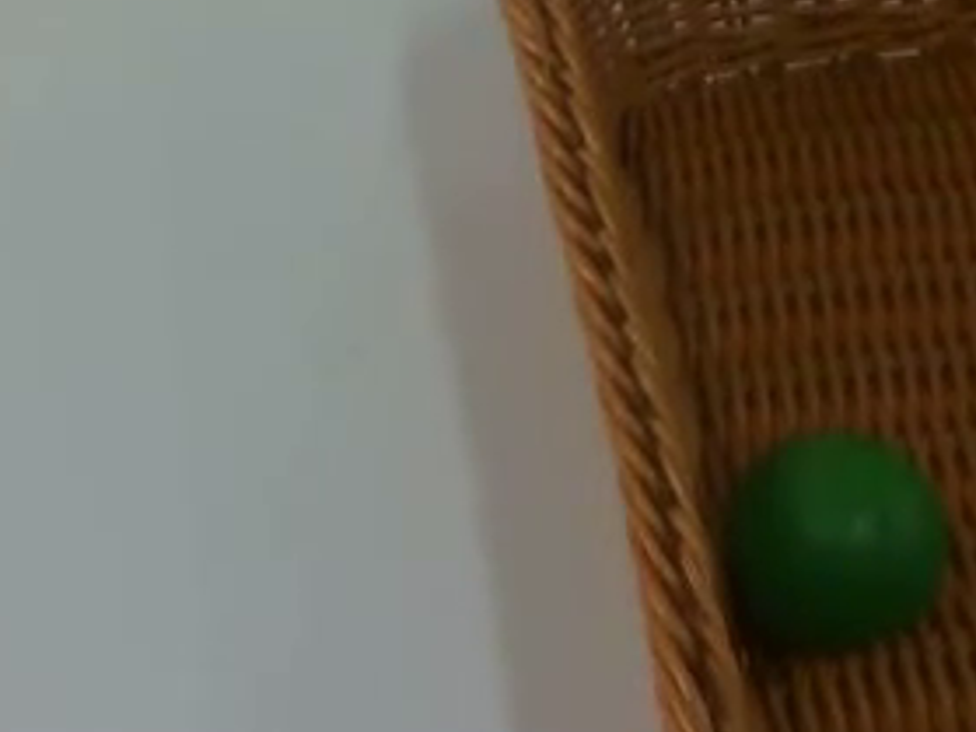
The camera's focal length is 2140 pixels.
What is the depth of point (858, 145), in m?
0.559
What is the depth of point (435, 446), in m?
0.509
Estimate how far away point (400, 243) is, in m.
0.554
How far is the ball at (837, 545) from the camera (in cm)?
44.0
